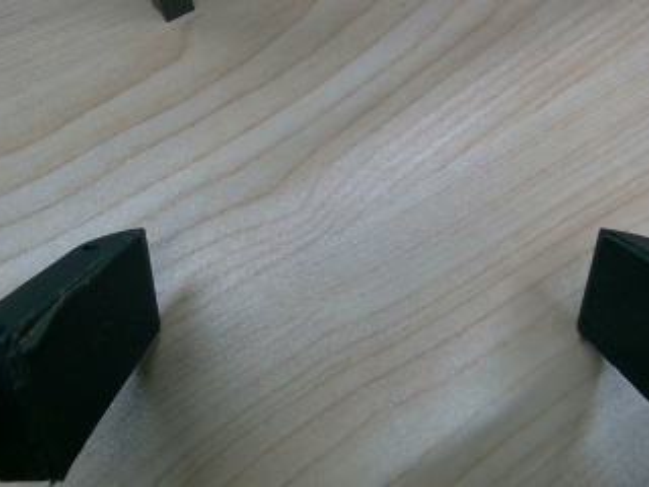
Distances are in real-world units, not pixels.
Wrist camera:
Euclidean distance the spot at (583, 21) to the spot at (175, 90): 7 inches.
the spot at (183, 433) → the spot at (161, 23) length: 6 inches.
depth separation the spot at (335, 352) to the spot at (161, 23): 2 inches.
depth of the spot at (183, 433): 5 inches.
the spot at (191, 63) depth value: 7 inches.
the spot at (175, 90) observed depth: 7 inches.
